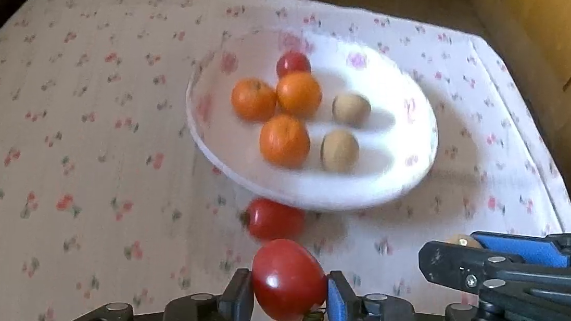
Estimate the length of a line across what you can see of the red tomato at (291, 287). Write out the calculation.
Physical span: about 3.1 cm
Endpoints: (262, 247), (308, 311)
Apparent span = sqrt((308 - 262)^2 + (311 - 247)^2) = 79 px
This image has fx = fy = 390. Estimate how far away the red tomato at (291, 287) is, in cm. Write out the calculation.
Depth = focal length * physical span / apparent span = 390 * 3.1 / 79 = 15.3 cm
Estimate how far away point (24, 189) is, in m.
0.22
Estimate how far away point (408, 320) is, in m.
0.09
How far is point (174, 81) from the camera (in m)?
0.30
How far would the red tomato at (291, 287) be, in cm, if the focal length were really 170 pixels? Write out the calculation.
Depth = focal length * physical span / apparent span = 170 * 3.1 / 79 = 6.7 cm
